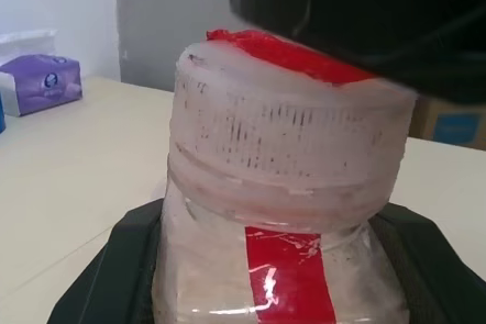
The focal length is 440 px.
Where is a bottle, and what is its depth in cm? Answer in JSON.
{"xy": [282, 312], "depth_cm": 6.2}
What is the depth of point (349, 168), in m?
0.06
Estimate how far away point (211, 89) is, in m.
0.06
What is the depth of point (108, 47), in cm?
81.7
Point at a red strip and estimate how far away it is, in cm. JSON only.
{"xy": [286, 268], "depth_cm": 6.6}
